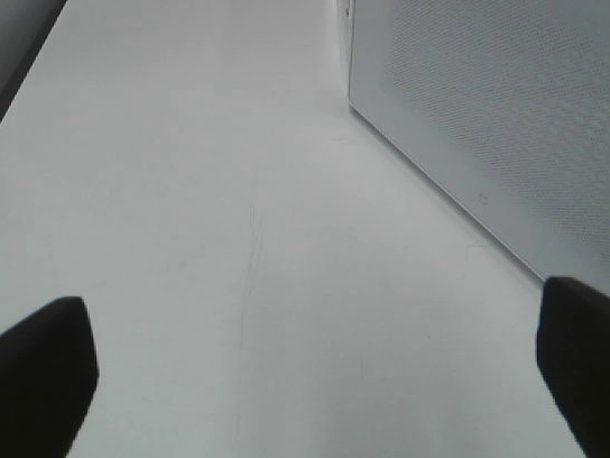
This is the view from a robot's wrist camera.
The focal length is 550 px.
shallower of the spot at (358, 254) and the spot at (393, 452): The spot at (393, 452).
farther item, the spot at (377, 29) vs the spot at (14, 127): The spot at (14, 127).
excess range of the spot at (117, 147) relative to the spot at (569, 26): 0.241 m.
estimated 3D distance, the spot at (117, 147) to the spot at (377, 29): 0.275 m.
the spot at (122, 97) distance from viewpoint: 0.600 m.
